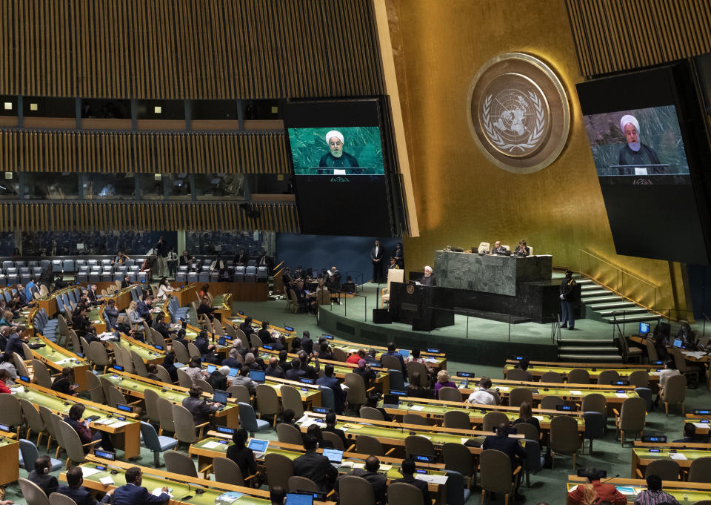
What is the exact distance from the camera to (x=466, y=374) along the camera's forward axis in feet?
43.0

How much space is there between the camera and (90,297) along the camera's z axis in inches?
832

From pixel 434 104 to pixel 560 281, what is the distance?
681 cm

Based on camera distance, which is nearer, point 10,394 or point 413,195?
point 10,394

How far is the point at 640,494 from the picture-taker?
24.8ft

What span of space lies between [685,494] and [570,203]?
1385 cm

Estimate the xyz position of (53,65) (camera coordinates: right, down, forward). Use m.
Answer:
(-9.46, -5.85, 25.19)

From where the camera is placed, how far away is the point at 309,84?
80.1 ft

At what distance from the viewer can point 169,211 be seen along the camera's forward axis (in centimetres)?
2692

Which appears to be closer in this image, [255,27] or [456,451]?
[456,451]

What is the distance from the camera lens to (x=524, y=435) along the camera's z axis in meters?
10.0

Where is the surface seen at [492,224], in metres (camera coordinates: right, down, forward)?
(3.88, -0.80, 22.80)

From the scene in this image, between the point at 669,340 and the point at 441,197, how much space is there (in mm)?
8949

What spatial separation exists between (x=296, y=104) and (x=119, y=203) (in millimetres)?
7318

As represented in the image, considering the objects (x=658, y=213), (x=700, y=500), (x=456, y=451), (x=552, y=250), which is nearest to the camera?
(x=700, y=500)

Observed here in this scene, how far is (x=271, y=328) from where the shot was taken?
18.7 meters

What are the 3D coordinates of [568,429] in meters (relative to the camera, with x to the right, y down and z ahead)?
(2.78, 2.31, 10.48)

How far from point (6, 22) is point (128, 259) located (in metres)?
8.39

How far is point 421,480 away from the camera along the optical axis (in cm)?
797

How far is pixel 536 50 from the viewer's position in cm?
2080

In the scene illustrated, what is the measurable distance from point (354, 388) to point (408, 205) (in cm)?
1168

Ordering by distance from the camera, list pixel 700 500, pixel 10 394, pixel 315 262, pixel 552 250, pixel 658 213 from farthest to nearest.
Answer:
1. pixel 315 262
2. pixel 552 250
3. pixel 658 213
4. pixel 10 394
5. pixel 700 500

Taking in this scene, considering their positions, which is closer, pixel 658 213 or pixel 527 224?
pixel 658 213
